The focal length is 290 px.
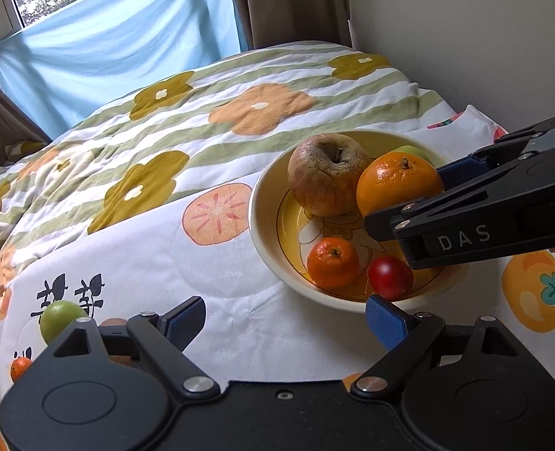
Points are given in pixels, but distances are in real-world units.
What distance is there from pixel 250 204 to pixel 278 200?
0.038 metres

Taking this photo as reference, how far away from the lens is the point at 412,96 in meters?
0.666

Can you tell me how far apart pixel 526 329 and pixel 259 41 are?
4.731ft

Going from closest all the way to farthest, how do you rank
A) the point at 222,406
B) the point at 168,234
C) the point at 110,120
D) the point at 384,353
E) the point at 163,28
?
the point at 222,406 < the point at 384,353 < the point at 168,234 < the point at 110,120 < the point at 163,28

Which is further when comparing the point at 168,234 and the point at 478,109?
the point at 478,109

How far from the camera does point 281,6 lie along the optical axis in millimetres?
1070

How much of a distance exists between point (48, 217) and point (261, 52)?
97.0cm

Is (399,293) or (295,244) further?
(295,244)

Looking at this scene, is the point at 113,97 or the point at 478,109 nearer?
the point at 478,109

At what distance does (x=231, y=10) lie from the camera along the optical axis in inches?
45.74

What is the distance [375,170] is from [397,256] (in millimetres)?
81

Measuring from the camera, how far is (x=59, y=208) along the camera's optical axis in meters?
0.701

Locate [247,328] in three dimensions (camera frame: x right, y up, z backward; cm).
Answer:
(-2.3, -7.9, -21.5)

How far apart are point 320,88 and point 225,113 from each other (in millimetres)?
289

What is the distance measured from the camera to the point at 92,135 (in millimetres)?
916

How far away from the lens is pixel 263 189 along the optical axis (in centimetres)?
26.1

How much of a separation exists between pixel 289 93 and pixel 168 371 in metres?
0.857

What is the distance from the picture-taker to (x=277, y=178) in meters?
0.276

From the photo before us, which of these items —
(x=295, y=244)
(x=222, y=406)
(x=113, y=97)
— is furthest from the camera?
(x=113, y=97)

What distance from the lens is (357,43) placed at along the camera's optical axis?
117.3 centimetres

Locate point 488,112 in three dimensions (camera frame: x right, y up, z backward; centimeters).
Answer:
(64.6, 35.5, -68.0)

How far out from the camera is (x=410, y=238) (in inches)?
4.20

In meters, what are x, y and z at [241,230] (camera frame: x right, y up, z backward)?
(-0.034, -0.004, -0.276)
